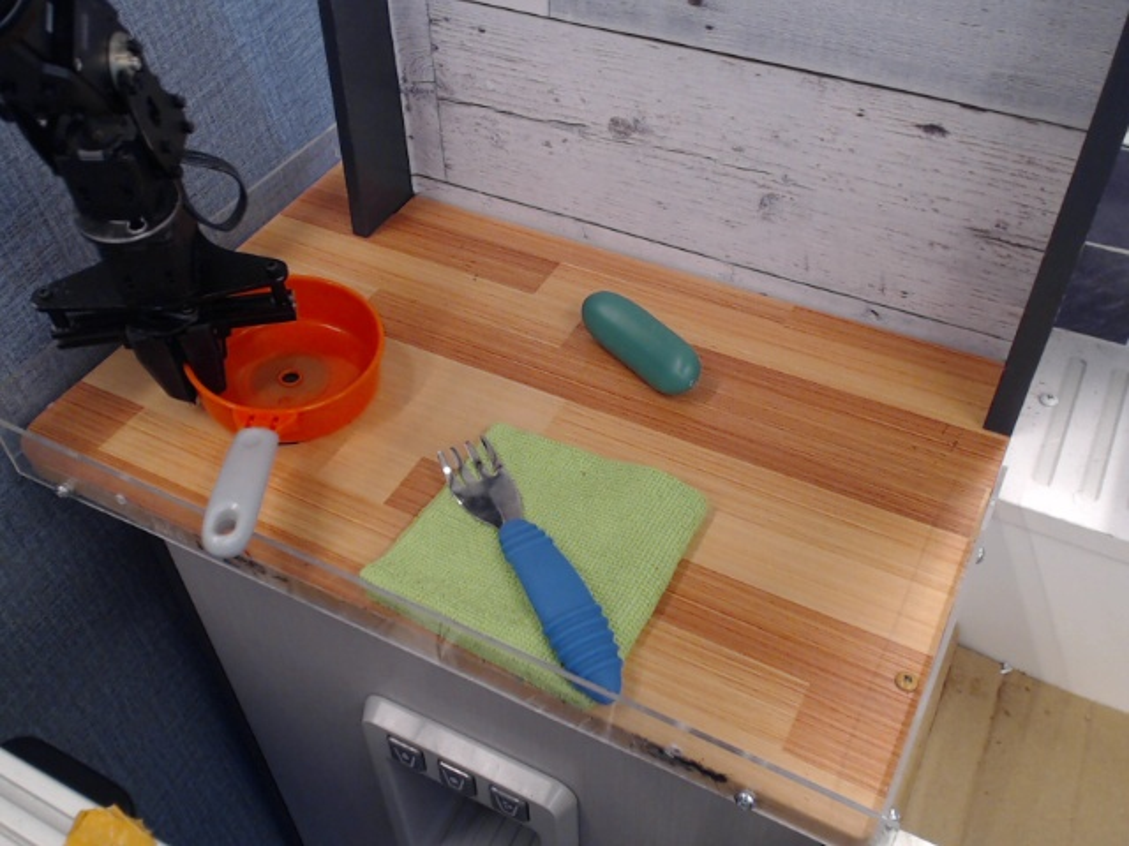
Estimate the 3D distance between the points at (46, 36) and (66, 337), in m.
0.172
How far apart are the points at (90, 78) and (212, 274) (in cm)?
12.6
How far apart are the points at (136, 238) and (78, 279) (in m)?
0.064
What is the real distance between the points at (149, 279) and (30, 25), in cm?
15.4
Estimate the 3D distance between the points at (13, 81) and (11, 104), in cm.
3.8
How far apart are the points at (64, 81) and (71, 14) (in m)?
0.022
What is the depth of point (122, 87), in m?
0.353
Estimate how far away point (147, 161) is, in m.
0.393
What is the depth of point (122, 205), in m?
0.397
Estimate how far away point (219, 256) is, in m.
0.457
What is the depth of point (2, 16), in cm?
27.9
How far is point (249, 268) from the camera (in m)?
0.453
